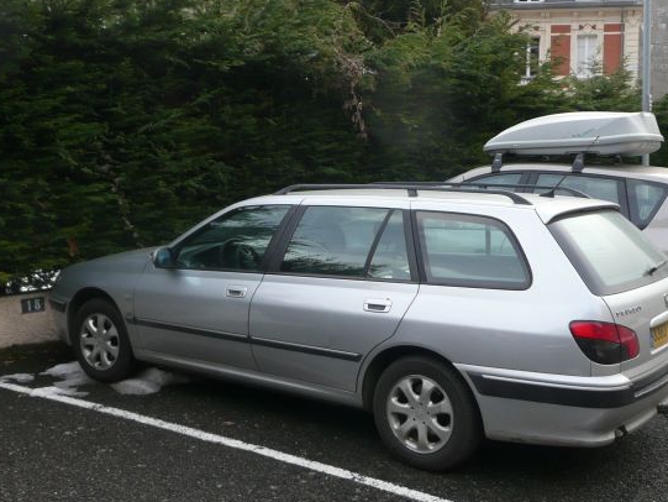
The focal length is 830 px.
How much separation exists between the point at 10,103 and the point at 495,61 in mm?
6388

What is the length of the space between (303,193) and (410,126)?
4.67 meters

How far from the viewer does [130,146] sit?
7.68 m

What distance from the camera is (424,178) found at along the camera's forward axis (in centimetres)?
1049

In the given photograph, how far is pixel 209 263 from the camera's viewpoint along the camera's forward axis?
5.58 meters

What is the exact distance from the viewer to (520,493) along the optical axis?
13.9 ft

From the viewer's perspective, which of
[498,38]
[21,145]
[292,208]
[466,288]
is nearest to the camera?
[466,288]

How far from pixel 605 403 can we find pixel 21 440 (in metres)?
3.35

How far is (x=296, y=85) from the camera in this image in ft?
29.1

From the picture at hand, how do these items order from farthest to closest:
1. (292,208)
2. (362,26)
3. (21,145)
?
(362,26) > (21,145) > (292,208)

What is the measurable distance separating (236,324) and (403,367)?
1.26 meters

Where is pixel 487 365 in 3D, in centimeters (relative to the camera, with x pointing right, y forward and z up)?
(77, 417, -58)

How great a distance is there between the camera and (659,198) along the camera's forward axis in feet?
21.1

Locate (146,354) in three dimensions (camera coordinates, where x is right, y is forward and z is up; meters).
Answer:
(-1.31, 5.85, -0.72)

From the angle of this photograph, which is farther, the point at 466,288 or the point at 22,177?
the point at 22,177

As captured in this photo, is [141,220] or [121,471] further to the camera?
[141,220]

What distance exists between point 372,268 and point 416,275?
0.31 meters

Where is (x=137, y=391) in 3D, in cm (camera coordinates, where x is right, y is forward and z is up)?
(-138, 590, -99)

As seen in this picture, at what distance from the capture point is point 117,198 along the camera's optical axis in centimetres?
756

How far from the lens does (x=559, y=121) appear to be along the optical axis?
7.29 meters

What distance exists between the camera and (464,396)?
168 inches

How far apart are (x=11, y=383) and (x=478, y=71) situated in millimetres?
6898

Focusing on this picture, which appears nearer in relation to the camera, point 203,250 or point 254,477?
point 254,477
